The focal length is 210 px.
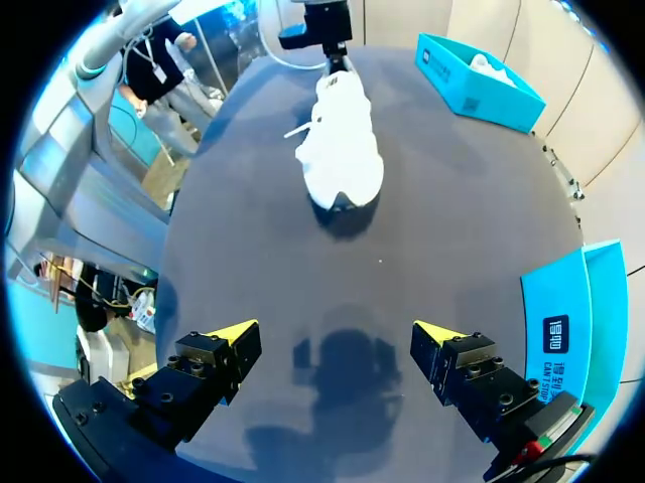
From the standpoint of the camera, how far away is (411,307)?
259mm

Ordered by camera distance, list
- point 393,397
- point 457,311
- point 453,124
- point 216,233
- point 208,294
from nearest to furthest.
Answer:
point 393,397, point 457,311, point 208,294, point 216,233, point 453,124

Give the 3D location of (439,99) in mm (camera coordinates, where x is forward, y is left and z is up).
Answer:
(416, -277, 400)

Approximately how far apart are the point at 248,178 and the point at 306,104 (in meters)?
0.245

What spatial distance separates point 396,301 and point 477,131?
44.9 centimetres

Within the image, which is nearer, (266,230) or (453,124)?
(266,230)

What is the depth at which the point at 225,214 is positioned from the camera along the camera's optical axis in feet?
1.068

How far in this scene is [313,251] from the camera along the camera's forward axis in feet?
0.965

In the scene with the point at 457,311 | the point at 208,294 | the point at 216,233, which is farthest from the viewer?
the point at 216,233

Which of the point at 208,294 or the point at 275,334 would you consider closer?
the point at 275,334

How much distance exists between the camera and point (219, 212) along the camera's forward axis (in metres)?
0.328

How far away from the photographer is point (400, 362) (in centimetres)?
23.6

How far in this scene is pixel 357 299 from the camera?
0.268 m

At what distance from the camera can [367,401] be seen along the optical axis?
220 millimetres

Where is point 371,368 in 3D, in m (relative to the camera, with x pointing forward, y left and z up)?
(0.236, -0.044, -0.154)

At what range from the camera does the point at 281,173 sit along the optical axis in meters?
0.346

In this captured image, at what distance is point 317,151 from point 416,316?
239mm

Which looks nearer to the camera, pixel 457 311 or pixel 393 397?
pixel 393 397

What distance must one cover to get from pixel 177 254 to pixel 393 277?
367 mm

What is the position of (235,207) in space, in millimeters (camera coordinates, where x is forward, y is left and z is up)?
(329, 173, 68)

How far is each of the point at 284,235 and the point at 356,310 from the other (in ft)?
0.481

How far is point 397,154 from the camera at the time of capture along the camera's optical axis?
34.6 centimetres

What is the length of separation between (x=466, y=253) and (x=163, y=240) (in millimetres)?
861
